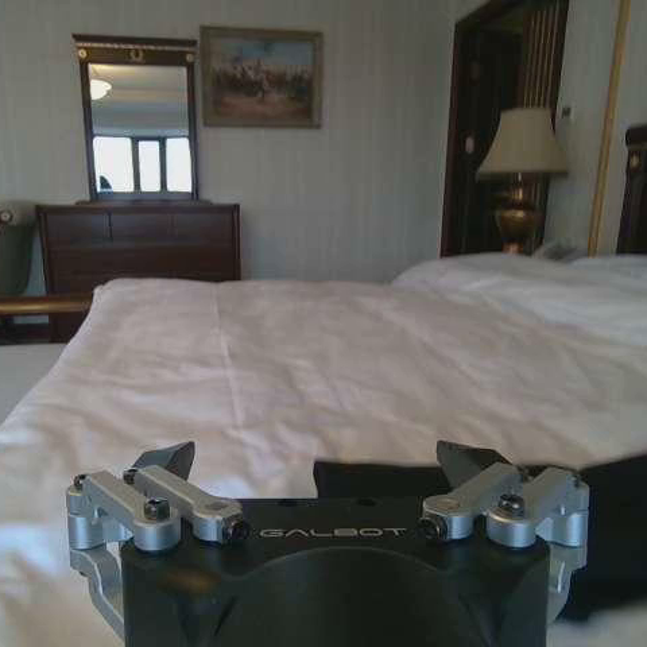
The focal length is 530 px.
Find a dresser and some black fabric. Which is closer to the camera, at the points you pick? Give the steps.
Dresser: pixel (95, 243), depth ≈ 307.8 cm
Black fabric: pixel (646, 562), depth ≈ 38.8 cm
Depths: 38.8 < 307.8
Closer: black fabric
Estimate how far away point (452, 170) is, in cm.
380.6
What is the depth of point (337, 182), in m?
3.772
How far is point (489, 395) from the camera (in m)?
0.764
